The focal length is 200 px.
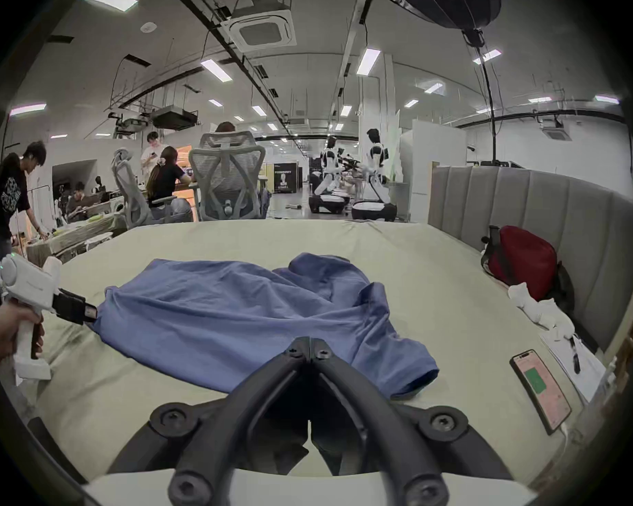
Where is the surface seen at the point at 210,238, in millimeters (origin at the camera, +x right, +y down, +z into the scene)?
(-431, -60, 722)

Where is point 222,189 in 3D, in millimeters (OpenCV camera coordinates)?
(-645, -437, 1200)

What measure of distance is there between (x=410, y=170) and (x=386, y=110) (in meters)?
3.516

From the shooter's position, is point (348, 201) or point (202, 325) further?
point (348, 201)

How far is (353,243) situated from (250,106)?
8013 mm

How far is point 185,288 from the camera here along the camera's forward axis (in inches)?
13.94

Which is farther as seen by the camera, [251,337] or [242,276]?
[242,276]

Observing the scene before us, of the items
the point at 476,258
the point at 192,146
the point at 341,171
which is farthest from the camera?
the point at 192,146

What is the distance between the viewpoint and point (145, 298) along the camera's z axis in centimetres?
28.9

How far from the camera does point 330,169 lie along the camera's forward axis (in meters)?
3.460

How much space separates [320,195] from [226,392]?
374.8 cm

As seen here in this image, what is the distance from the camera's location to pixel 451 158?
94.53 inches

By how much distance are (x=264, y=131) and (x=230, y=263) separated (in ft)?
28.248

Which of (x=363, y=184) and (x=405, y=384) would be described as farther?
(x=363, y=184)

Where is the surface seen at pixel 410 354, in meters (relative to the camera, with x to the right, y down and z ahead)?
(0.115, 0.124, 0.200)

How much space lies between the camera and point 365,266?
503 millimetres

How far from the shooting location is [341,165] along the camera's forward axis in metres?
3.371

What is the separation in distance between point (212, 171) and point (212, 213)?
1.067 feet

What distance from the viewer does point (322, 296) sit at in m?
0.360

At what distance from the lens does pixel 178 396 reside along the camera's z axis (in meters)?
0.147

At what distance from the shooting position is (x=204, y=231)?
0.832 metres

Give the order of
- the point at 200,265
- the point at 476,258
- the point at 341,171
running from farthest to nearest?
the point at 341,171, the point at 476,258, the point at 200,265

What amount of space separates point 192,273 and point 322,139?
328.89 inches
